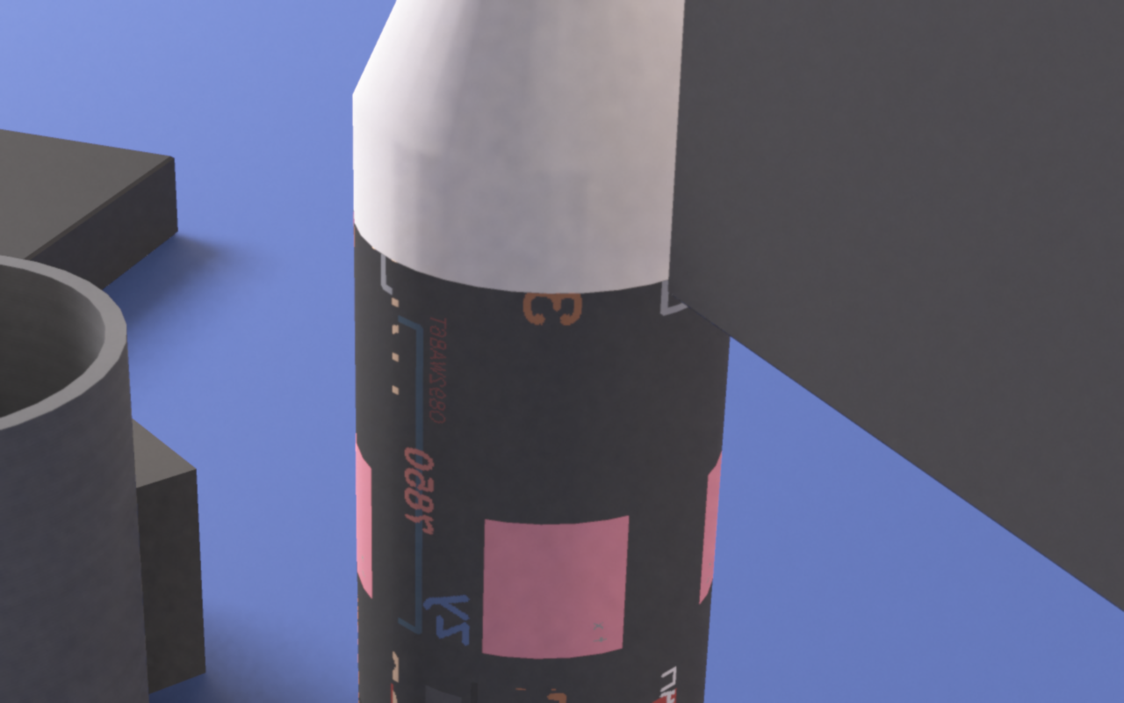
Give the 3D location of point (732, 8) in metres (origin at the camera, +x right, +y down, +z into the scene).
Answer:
(0.021, -0.043, 0.276)

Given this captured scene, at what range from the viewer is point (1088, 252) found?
0.746 feet

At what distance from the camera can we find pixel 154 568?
0.405 meters

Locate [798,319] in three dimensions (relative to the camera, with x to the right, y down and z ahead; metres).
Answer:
(0.030, -0.004, 0.276)

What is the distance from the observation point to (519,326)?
1.042ft

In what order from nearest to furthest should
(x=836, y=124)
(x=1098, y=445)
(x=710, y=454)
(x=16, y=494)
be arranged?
(x=1098, y=445), (x=836, y=124), (x=16, y=494), (x=710, y=454)

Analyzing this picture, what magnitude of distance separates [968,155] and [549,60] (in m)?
0.082

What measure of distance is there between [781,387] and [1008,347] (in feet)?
0.976

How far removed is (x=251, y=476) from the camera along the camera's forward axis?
19.33 inches

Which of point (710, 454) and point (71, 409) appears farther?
point (710, 454)

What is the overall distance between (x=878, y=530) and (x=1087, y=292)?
254 mm

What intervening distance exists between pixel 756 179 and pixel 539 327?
0.051 m

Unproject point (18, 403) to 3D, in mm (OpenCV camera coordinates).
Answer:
(-85, 8, 347)

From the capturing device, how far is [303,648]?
0.431 meters

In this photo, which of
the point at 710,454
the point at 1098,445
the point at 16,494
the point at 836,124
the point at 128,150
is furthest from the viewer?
the point at 128,150

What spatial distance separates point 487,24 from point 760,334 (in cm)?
6.1

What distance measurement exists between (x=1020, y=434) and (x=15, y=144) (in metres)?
0.420

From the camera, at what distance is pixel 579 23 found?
0.307 metres

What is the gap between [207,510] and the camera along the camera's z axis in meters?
0.477

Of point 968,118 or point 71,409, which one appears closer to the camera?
point 968,118

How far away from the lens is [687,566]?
349 mm

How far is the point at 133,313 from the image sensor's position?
0.565 m

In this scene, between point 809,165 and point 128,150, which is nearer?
point 809,165
